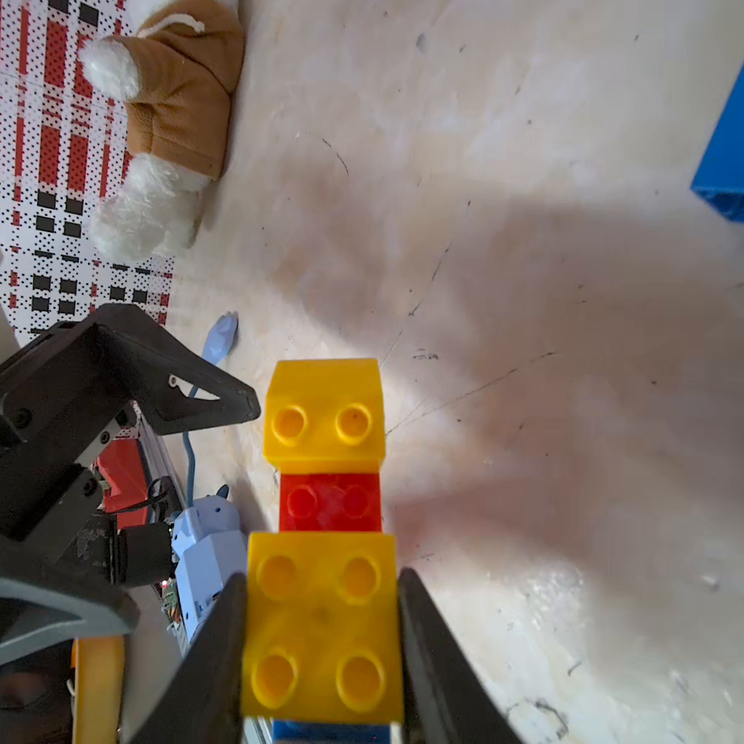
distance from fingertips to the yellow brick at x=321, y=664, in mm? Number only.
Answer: 16
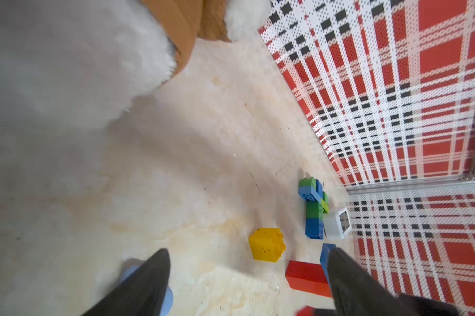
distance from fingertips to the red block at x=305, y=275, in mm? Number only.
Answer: 276
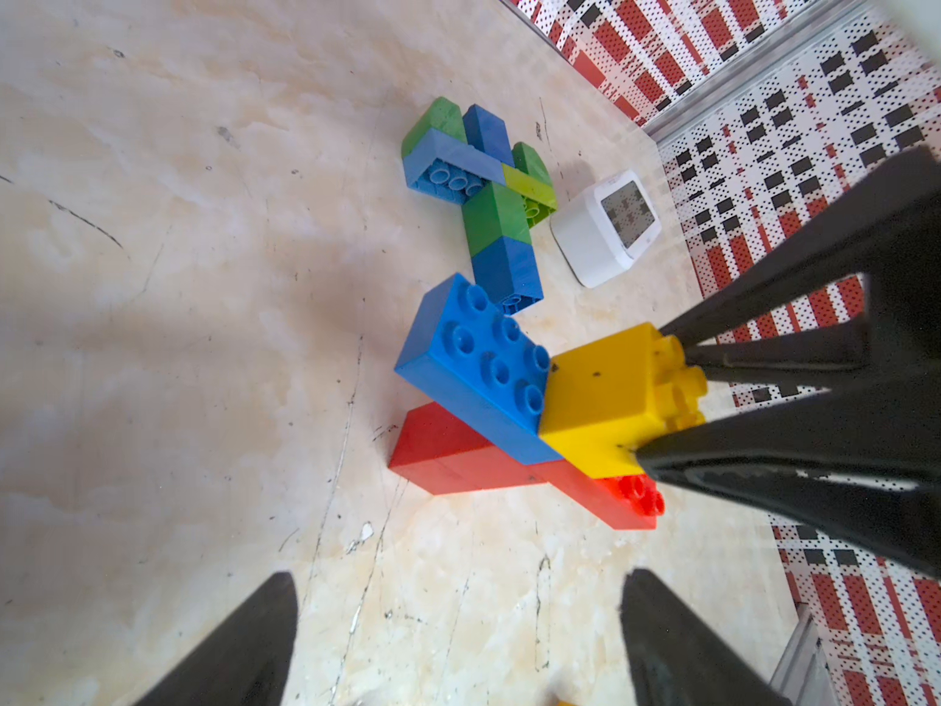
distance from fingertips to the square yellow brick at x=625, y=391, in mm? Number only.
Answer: 68
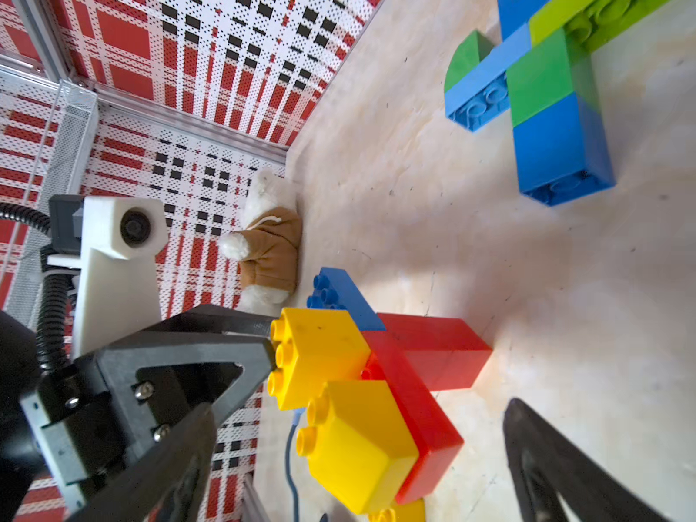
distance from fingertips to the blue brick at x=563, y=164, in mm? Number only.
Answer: 143
